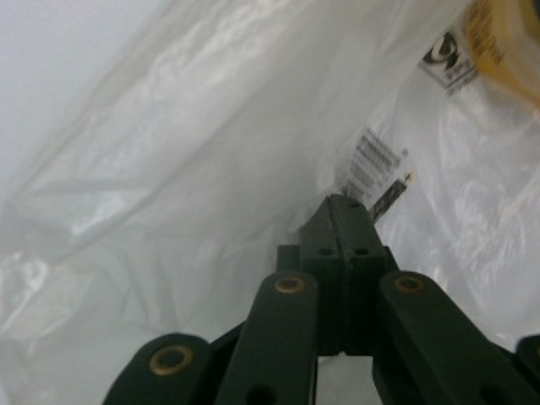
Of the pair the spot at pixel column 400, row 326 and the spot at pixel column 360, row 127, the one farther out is the spot at pixel column 360, row 127.
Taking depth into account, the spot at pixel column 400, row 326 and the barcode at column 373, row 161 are 0.083 meters apart.
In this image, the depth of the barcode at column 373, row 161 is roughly 0.133 meters.
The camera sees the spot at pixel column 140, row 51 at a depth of 0.134 meters.
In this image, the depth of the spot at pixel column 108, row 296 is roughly 0.132 meters.
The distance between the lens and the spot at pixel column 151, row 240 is 0.130 meters.
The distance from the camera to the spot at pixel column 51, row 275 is 0.126 meters.
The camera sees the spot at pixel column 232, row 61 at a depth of 0.130 meters.
